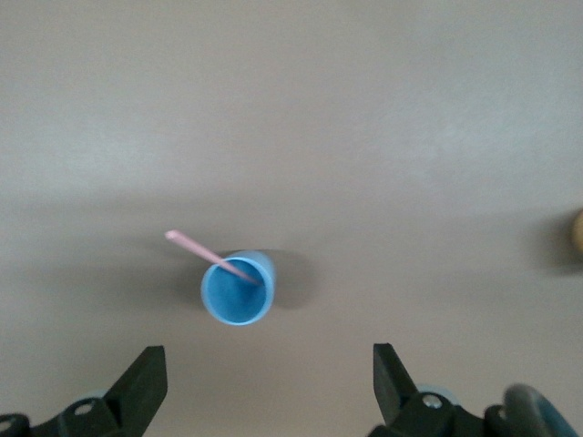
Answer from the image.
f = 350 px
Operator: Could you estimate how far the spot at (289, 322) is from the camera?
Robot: 50.3 cm
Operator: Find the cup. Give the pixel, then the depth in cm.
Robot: (239, 287), 49.6 cm
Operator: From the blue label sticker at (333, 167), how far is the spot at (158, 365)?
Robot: No blue label sticker visible
